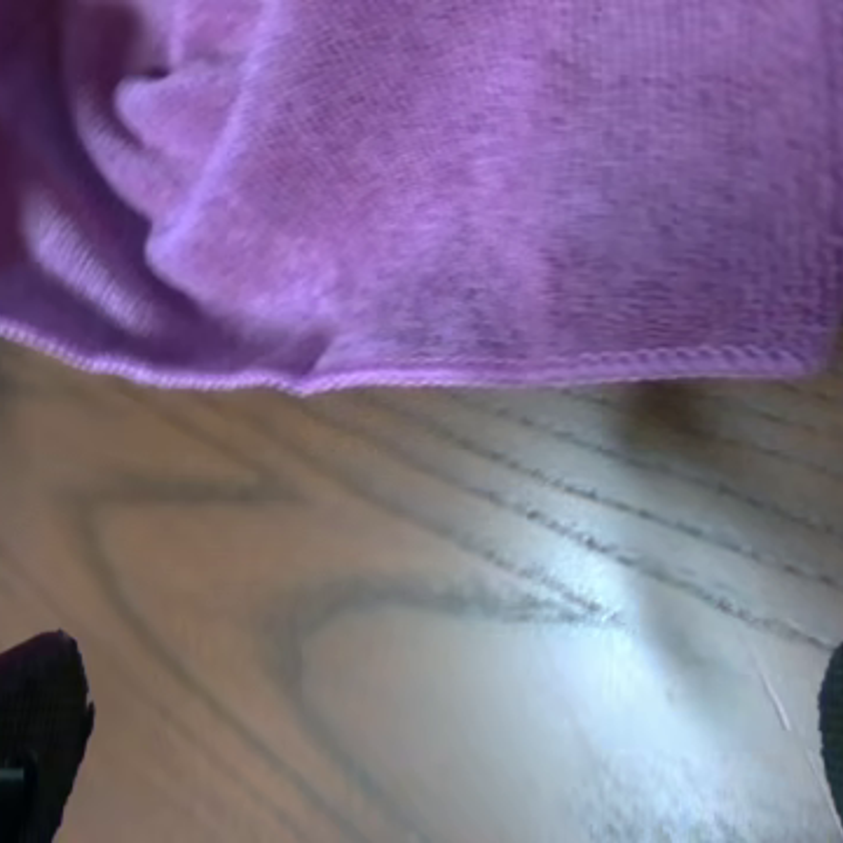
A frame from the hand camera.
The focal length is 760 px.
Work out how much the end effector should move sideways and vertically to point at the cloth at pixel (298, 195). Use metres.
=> 0.031 m to the left, 0.048 m up.
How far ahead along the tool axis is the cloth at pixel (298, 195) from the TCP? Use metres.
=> 0.090 m.
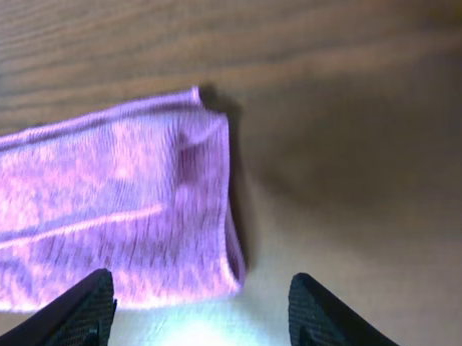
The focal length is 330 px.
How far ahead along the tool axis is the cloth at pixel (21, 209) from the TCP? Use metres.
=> 0.109 m.
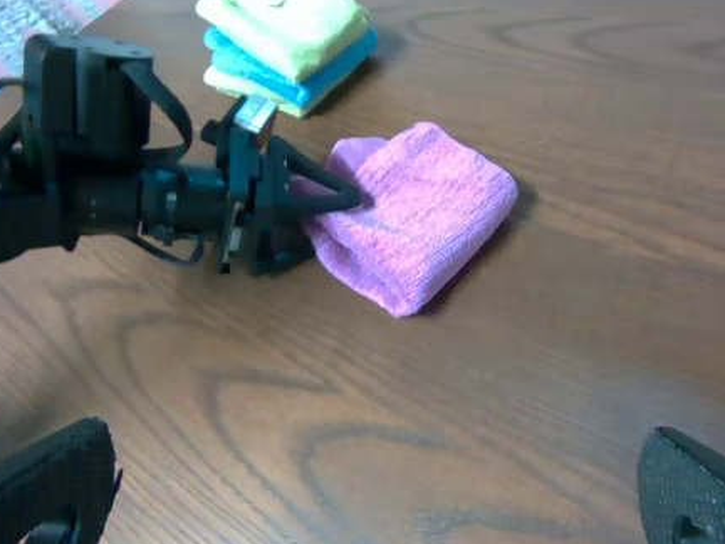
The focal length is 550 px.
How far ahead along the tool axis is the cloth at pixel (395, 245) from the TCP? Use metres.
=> 0.288 m.
